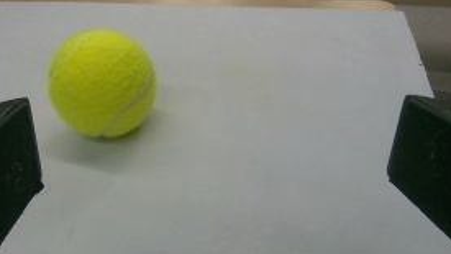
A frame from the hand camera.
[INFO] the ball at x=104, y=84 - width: 2.4 in
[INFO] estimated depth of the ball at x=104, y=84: 7.6 in
